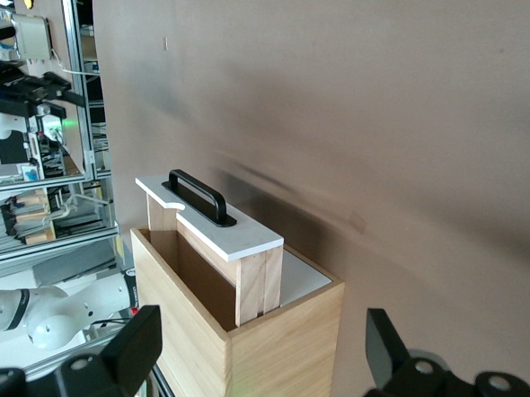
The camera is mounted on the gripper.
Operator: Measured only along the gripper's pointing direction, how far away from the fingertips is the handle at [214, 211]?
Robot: 30.7 centimeters
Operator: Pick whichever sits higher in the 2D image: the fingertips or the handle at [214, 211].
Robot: the handle at [214, 211]
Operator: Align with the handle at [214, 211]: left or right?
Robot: left
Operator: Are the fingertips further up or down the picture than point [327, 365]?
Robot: up
